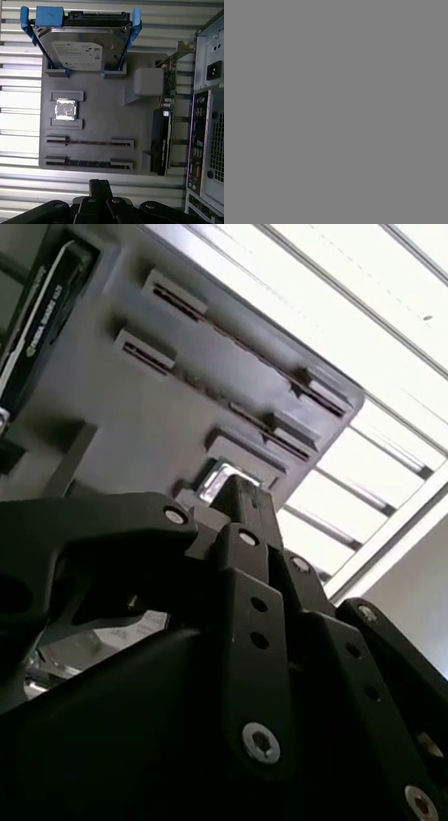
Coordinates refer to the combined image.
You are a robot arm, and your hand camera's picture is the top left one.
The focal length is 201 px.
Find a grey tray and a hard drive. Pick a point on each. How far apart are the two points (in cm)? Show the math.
Grey tray: pixel (95, 96), depth ≈ 34.2 cm
Hard drive: pixel (80, 48), depth ≈ 24.2 cm
Difference across the image ≈ 5.0 cm
Depth difference = 34.2 - 24.2 = 10.0 cm
Straight-line distance = sqrt(difference across the image^2 + depth difference^2) = sqrt(5.0^2 + 10.0^2) = 11.2 cm
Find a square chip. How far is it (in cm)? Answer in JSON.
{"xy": [64, 110], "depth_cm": 33.3}
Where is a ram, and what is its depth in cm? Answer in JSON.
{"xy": [90, 143], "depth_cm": 34.1}
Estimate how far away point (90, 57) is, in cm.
26.8
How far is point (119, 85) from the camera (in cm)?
34.0
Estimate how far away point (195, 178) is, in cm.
30.9
